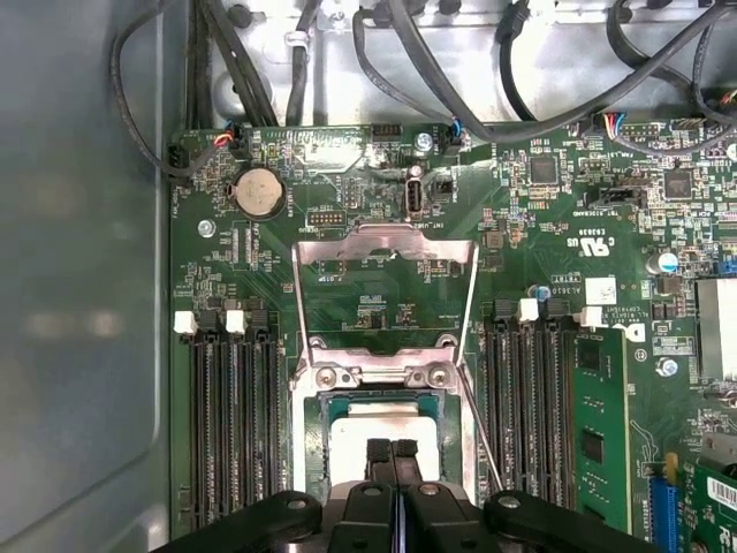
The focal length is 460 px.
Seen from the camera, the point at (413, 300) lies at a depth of 19.4 centimeters.
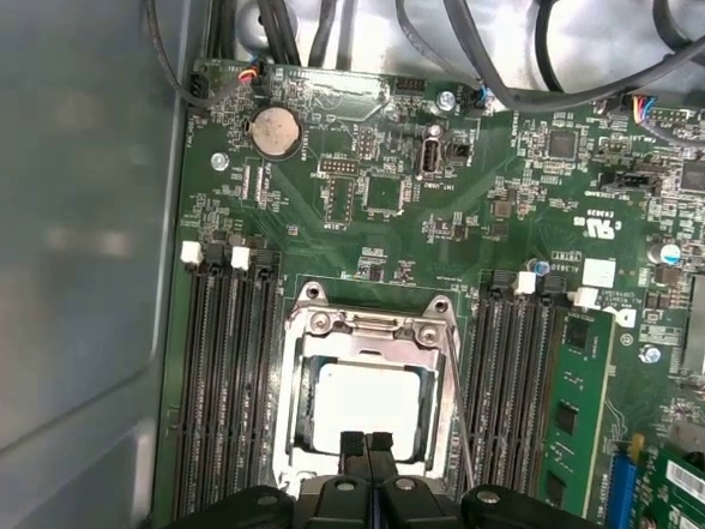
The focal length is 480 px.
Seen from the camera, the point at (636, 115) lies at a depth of 18.7 centimeters.
